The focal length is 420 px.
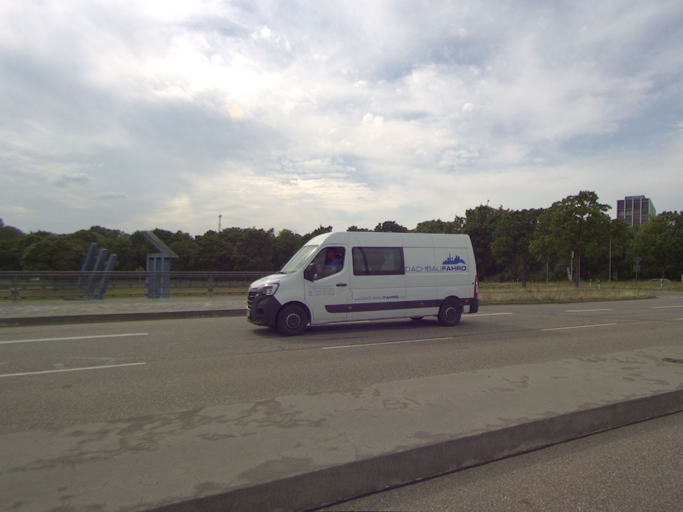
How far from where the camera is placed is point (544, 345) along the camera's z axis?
762cm

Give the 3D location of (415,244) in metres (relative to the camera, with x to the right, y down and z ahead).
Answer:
(1.97, -0.28, 10.94)

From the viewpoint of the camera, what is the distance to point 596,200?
44.5 m

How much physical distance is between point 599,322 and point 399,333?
5.87 meters

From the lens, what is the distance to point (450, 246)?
11.3 m

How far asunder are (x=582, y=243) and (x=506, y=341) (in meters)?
41.5

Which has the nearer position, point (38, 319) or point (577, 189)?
point (38, 319)

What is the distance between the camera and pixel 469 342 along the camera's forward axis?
805 cm

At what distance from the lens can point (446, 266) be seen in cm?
1119

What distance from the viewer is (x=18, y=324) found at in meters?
11.5

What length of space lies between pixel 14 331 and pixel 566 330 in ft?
42.7

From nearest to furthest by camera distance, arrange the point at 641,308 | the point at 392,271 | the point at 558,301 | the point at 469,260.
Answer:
the point at 392,271
the point at 469,260
the point at 641,308
the point at 558,301

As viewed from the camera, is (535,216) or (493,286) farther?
(535,216)

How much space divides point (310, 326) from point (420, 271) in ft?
10.3

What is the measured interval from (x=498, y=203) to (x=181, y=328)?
212ft

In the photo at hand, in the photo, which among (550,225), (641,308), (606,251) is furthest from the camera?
(606,251)

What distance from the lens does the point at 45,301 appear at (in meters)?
15.1

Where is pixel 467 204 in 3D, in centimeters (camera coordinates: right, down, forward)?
(2079, -809, 6789)

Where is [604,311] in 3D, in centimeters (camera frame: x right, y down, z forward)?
(923, 188, 1421)

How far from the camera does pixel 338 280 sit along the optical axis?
33.0ft

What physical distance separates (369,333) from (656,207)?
84097 mm

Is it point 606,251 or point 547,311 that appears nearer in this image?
point 547,311

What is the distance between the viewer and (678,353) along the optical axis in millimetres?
5749
